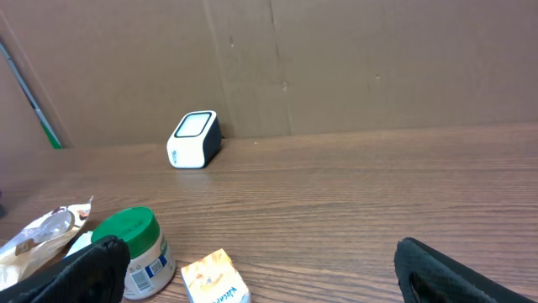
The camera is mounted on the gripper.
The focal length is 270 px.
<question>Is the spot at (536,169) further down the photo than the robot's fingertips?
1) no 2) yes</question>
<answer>1) no</answer>
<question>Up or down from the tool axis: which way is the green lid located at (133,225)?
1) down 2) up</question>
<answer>1) down</answer>
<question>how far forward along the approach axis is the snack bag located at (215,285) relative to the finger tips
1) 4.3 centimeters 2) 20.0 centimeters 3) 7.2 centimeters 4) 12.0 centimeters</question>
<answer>4) 12.0 centimeters</answer>
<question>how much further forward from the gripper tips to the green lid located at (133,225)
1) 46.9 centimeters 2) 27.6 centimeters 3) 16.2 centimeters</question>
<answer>3) 16.2 centimeters</answer>
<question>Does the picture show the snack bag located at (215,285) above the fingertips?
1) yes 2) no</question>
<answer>2) no</answer>
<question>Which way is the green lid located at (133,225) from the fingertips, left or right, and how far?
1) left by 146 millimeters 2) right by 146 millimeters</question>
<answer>1) left by 146 millimeters</answer>
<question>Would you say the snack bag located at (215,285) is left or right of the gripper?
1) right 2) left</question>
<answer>2) left</answer>
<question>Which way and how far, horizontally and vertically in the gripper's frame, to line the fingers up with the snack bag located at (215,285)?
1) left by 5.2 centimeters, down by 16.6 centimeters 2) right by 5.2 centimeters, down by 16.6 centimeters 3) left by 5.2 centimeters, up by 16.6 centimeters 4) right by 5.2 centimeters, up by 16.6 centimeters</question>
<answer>1) left by 5.2 centimeters, down by 16.6 centimeters</answer>
